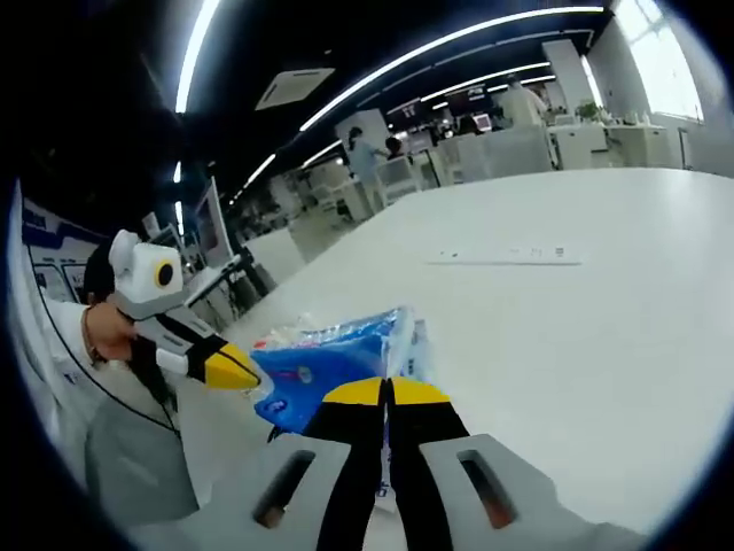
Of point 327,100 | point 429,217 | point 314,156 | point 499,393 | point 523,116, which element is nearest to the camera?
point 499,393

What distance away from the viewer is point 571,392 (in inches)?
5.69

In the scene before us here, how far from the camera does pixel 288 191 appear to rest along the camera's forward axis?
521.2 centimetres

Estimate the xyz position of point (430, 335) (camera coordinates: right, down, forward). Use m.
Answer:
(0.064, 0.087, 0.297)

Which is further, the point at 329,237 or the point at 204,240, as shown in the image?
the point at 329,237

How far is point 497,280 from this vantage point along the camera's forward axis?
333 mm

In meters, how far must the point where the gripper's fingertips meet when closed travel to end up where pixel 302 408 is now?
0.092

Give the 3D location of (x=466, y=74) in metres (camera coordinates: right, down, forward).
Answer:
(1.797, -4.061, 3.650)

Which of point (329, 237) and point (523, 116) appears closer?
point (523, 116)

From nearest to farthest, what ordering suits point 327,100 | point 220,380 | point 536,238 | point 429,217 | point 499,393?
1. point 220,380
2. point 499,393
3. point 536,238
4. point 429,217
5. point 327,100

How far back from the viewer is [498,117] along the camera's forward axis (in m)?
2.465

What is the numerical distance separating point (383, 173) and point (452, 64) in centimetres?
349.7

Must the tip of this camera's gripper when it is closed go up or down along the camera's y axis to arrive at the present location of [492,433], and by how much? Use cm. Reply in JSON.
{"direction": "down", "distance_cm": 8.5}

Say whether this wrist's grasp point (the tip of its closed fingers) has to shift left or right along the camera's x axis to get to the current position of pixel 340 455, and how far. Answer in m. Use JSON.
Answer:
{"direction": "left", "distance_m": 0.022}

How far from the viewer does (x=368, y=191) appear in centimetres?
348.5

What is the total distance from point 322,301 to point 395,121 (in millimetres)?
3528

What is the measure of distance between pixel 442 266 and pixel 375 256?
0.215m

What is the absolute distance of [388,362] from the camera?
12.5 cm

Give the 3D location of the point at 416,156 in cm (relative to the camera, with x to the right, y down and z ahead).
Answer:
(54.1, -164.9, 332.2)

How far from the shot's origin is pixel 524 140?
2.745 feet

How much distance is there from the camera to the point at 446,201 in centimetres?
80.3

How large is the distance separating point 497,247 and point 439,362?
261mm

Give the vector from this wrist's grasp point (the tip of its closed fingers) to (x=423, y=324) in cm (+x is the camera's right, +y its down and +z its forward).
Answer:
(4.1, 1.3, 15.8)

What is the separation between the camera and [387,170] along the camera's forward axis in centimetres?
290.1

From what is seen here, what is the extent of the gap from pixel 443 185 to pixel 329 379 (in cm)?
379.1

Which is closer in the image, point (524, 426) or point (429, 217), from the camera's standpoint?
point (524, 426)

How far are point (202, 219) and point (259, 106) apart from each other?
2943mm
